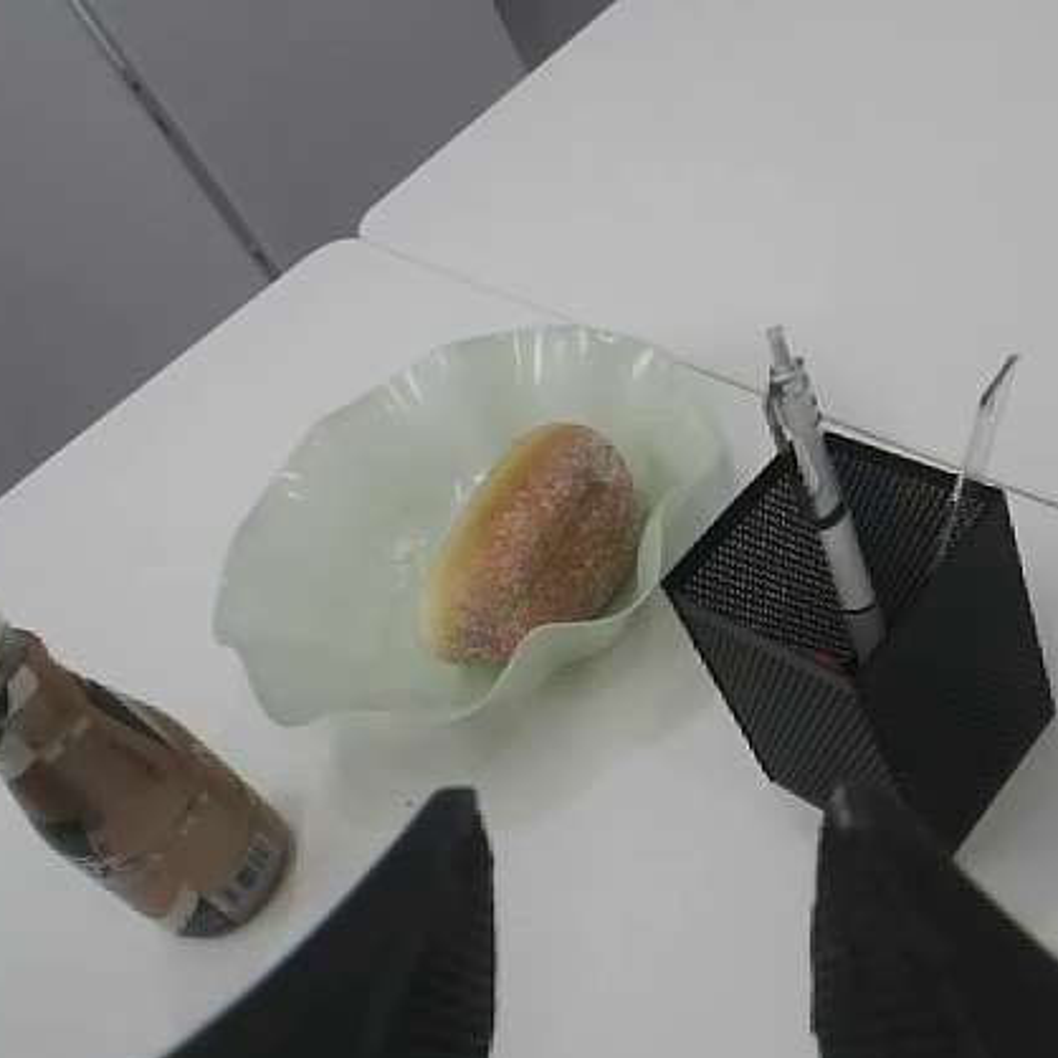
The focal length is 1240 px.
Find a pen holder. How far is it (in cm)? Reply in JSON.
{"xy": [942, 709], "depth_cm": 35.0}
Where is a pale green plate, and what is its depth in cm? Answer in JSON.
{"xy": [330, 558], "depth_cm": 55.9}
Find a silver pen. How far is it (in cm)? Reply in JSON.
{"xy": [790, 403], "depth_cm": 36.2}
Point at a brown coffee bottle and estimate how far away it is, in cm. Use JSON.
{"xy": [110, 778], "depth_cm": 41.4}
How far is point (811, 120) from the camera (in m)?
0.71
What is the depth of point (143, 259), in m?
1.30
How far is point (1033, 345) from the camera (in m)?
0.53
